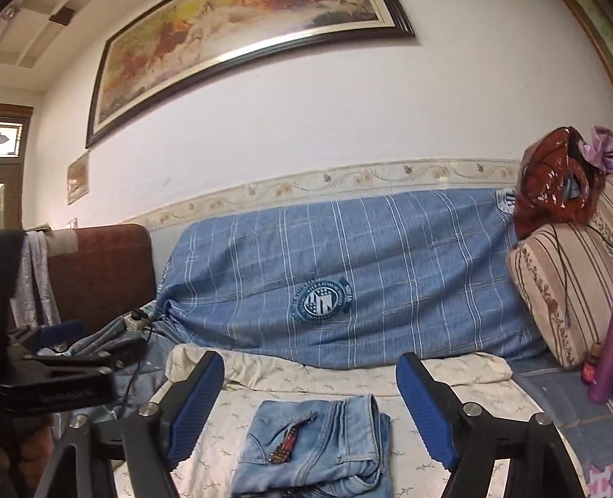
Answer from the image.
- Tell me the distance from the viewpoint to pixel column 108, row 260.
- 907 millimeters
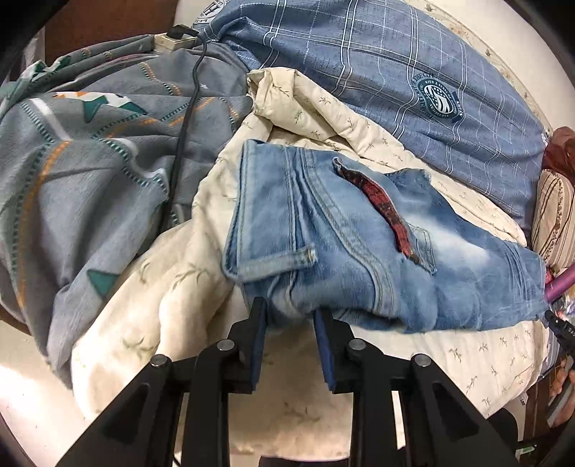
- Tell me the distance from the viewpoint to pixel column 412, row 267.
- 154 millimeters
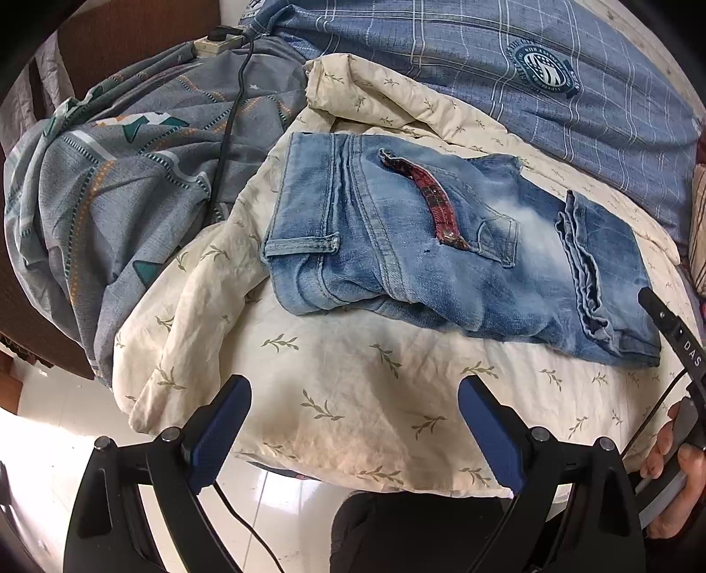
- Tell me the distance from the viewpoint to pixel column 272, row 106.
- 239 millimeters
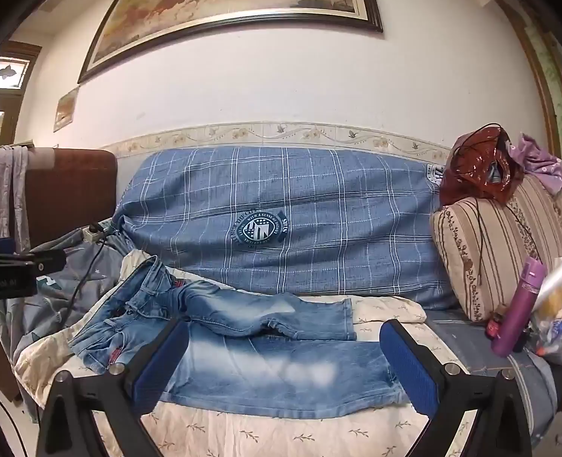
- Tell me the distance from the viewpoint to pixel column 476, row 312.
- 383 millimeters
